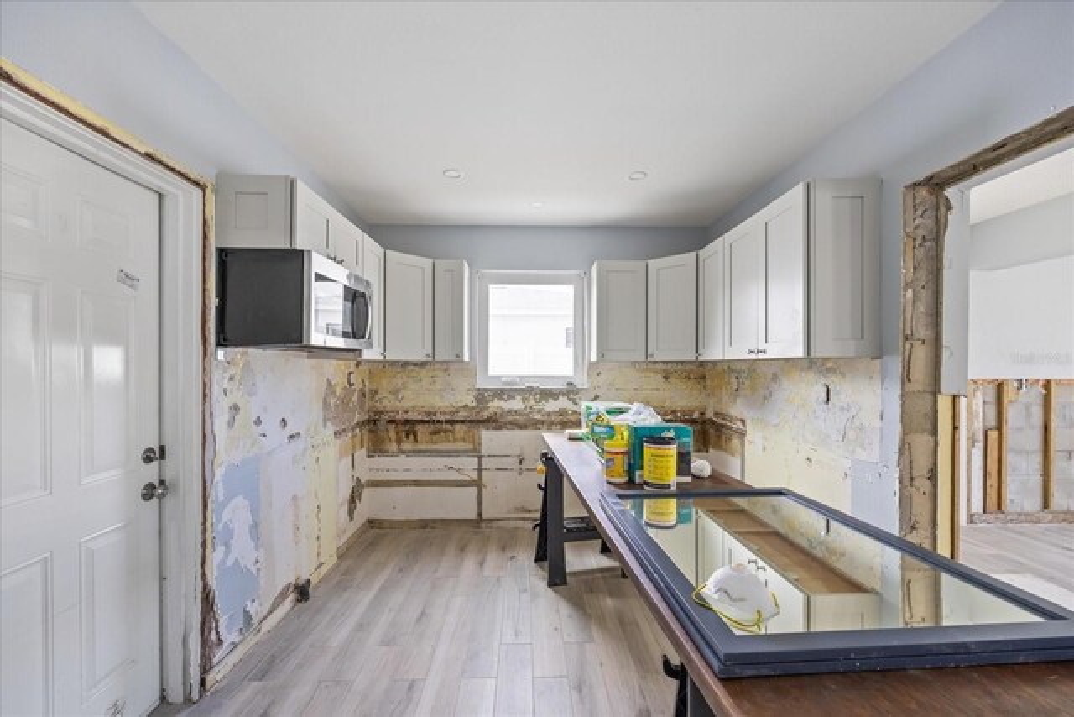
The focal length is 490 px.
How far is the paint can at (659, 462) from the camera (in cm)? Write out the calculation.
Opposite edges: (659, 435), (659, 489)
Physical size: about 22.1 cm
Apparent size = 489 - 435 = 54 px
Distance from the camera = focal length * physical size / apparent size = 490 * 22.1 / 54 = 200.5 cm
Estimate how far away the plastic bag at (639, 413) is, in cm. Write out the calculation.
Opposite edges: (609, 418), (660, 415)
Physical size: about 28.6 cm
Apparent size = sqrt((660 - 609)^2 + (418 - 415)^2) = 51 px
Distance from the camera = focal length * physical size / apparent size = 490 * 28.6 / 51 = 274.8 cm
